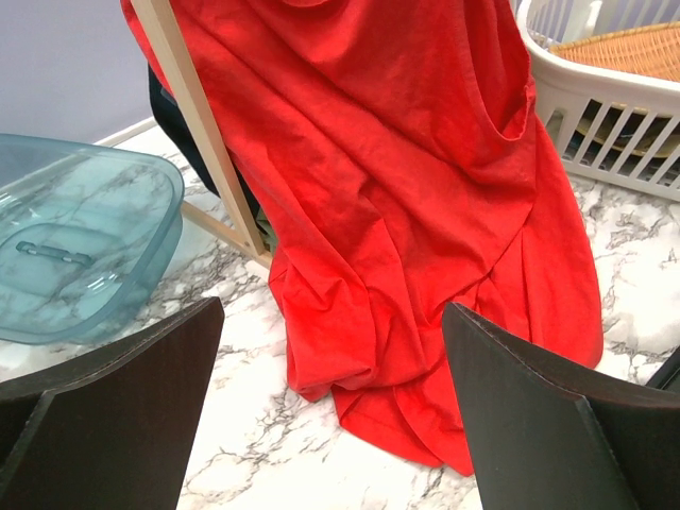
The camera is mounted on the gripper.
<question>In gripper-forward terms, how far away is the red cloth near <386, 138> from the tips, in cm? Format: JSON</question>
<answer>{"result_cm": 24.2}</answer>
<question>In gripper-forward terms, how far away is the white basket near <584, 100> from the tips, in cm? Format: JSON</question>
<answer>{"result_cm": 34.1}</answer>
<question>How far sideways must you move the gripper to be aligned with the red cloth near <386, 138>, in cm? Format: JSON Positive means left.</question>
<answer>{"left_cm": -4.5}</answer>
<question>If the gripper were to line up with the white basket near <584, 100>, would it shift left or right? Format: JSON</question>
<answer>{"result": "right"}</answer>
